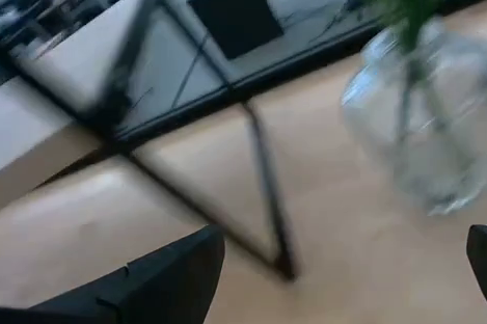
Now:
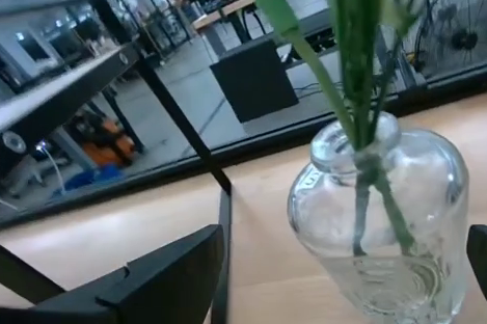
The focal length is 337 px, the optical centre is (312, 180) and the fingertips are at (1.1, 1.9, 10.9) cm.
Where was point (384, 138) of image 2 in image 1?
[431, 39]
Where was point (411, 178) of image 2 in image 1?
[452, 72]
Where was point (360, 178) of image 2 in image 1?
[410, 75]
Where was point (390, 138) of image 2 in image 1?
[436, 39]
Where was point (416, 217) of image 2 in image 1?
[454, 105]
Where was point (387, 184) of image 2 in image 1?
[432, 79]
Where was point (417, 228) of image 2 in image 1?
[455, 114]
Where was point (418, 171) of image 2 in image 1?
[458, 66]
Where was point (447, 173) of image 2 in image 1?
[482, 66]
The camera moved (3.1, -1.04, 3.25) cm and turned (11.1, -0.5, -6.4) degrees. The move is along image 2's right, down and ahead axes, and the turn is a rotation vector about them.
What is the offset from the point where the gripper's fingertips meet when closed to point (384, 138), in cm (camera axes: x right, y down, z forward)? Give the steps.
Same point in image 1: (431, 39)
Lens distortion: small
Corrected for the turn = (431, 39) rotated by (-11.1, 0.5, 6.4) degrees = (438, 124)
Shift in x = 438 - 384 = 54 px
Pixels from centre = 438 - 312 = 126 px
Depth = (focal length · move right - pixels from centre · move ahead) / shift = (337 · 3.1 - 126 · 3.25) / 54 = (1044.7 - 409.5) / 54 = 635.2 / 54 = 11.8 cm
Right of the camera = (x - centre x) · depth / focal length = (384 - 312) · 11.8 / 337 = 2.5 cm
Down from the camera = (y - centre y) · depth / focal length = (138 - 180) · 11.8 / 337 = -1.5 cm
Offset = (right, down, depth) - fingertips = (2.5, -1.5, 11.8) - (1.1, 1.9, 10.9) = (1.4, -3.4, 0.9) cm
Is that point where the fingertips would close? no
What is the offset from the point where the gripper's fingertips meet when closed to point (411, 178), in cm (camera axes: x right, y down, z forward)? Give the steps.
Same point in image 1: (452, 72)
Lens distortion: small
Corrected for the turn = (452, 72) rotated by (-11.1, 0.5, 6.4) degrees = (457, 156)
Shift in x = 457 - 411 = 46 px
Pixels from centre = 457 - 312 = 145 px
Depth = (focal length · move right - pixels from centre · move ahead) / shift = (337 · 3.1 - 145 · 3.25) / 46 = (1044.7 - 471.25) / 46 = 573.45 / 46 = 12.5 cm
Right of the camera = (x - centre x) · depth / focal length = (411 - 312) · 12.5 / 337 = 3.7 cm
Down from the camera = (y - centre y) · depth / focal length = (178 - 180) · 12.5 / 337 = -0.1 cm
Offset = (right, down, depth) - fingertips = (3.7, -0.1, 12.5) - (1.1, 1.9, 10.9) = (2.6, -2.0, 1.6) cm
Is that point where the fingertips would close? no
